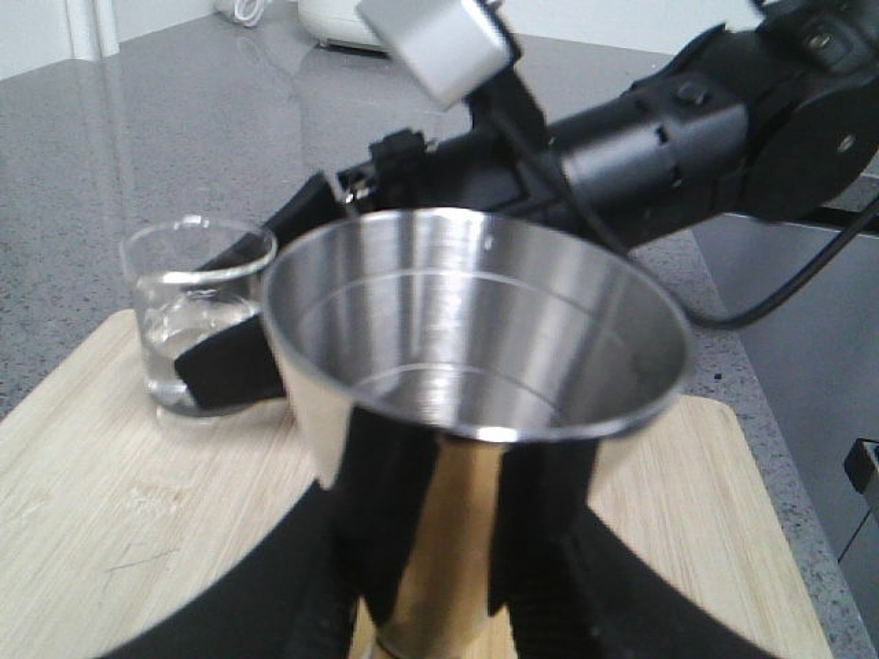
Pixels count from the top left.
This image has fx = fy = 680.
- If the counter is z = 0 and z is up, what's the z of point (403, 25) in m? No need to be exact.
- 0.16 metres
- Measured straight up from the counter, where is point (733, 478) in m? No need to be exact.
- 0.02 metres
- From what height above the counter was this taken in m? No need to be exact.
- 0.19 metres
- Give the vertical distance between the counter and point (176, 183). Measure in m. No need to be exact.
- 0.00 metres
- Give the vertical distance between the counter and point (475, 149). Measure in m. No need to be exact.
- 0.12 metres
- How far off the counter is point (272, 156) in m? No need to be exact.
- 0.00 metres
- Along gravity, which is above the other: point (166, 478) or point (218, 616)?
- Point (218, 616)
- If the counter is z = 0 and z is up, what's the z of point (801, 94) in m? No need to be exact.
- 0.15 metres
